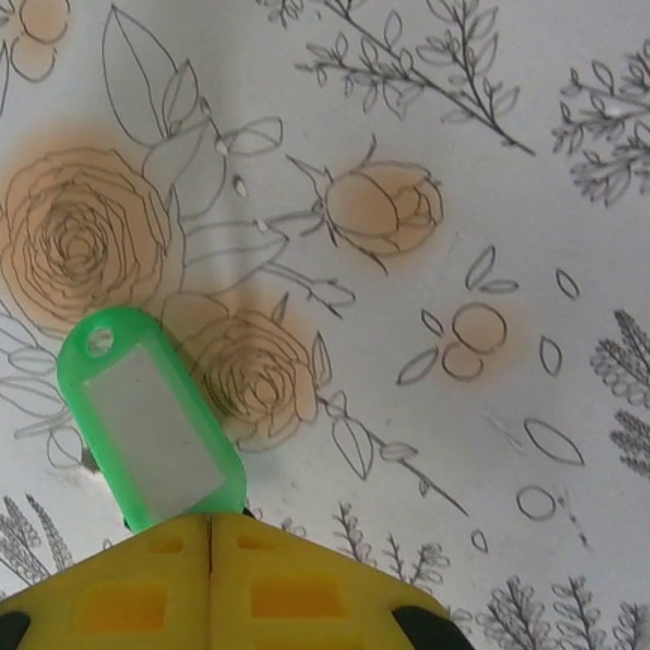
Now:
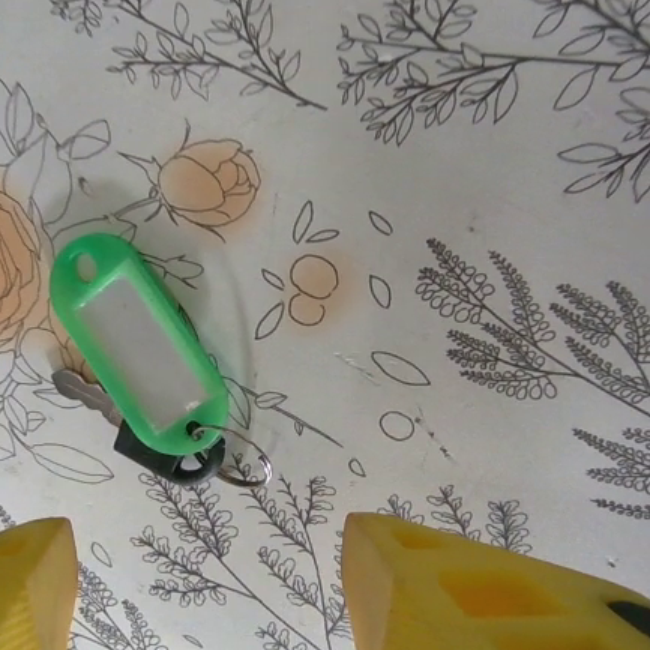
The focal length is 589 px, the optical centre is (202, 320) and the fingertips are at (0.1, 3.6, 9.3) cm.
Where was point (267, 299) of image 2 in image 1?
[421, 343]
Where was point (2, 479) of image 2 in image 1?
[58, 489]
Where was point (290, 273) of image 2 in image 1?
[453, 320]
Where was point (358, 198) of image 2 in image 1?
[547, 254]
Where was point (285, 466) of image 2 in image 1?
[398, 526]
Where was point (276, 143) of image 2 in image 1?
[470, 179]
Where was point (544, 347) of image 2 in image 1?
out of view
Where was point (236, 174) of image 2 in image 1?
[416, 204]
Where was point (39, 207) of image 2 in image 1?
[179, 199]
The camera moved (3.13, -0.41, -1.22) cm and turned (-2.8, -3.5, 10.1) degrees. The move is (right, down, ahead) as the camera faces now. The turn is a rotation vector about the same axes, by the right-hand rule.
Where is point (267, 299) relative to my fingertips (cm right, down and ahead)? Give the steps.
Same point in image 1: (421, 343)
Lens distortion: small
Without the rotation = (421, 343) rotated by (2.8, 3.5, -10.1) degrees = (461, 272)
Shift in x = 461 − 267 = 194 px
Pixels from centre = 461 − 202 = 259 px
Depth = (focal length × move right − pixels from centre × move ahead) / shift = (589 × 3.13 − 259 × (-1.22)) / 194 = (1843.57 − (-315.98)) / 194 = 2159.55 / 194 = 11.1 cm
Right of the camera = (x − centre x) × depth / focal length = (267 − 202) × 11.1 / 589 = 1.2 cm
Down from the camera = (y − centre y) × depth / focal length = (299 − 320) × 11.1 / 589 = -0.4 cm
Offset = (right, down, depth) − fingertips = (1.2, -0.4, 11.1) − (0.1, 3.6, 9.3) = (1.1, -4.0, 1.8) cm
If I closed now, would that point be between the fingertips? no
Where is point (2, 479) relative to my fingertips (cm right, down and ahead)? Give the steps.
Same point in image 1: (58, 489)
Lens distortion: small
Without the rotation = (58, 489) rotated by (2.8, 3.5, -10.1) degrees = (126, 476)
Shift in x = 126 − 2 = 124 px
Pixels from centre = 126 − 202 = -76 px
Depth = (focal length × move right − pixels from centre × move ahead) / shift = (589 × 3.13 − (-76) × (-1.22)) / 124 = (1843.57 − 92.72) / 124 = 1750.85 / 124 = 14.1 cm
Right of the camera = (x − centre x) × depth / focal length = (2 − 202) × 14.1 / 589 = -4.8 cm
Down from the camera = (y − centre y) × depth / focal length = (479 − 320) × 14.1 / 589 = 3.8 cm
Offset = (right, down, depth) − fingertips = (-4.8, 3.8, 14.1) − (0.1, 3.6, 9.3) = (-4.9, 0.2, 4.8) cm
If I closed now, would that point be between the fingertips? no
